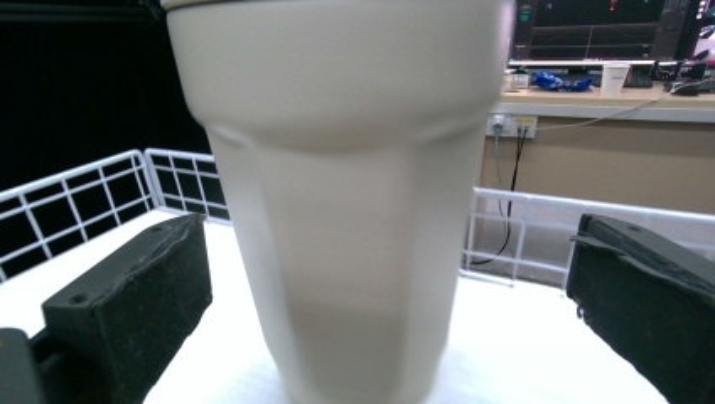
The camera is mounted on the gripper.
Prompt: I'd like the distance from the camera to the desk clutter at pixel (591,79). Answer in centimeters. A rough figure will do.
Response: 142 cm.

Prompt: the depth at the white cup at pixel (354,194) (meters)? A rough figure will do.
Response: 0.09 m.

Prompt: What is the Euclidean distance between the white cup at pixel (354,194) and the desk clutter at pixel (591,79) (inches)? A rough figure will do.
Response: 66 in.

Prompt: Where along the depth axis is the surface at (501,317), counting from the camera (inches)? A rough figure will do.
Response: 7 in.

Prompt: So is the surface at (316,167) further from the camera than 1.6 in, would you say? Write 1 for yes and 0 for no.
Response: 1

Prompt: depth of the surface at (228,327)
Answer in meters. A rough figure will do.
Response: 0.18 m.

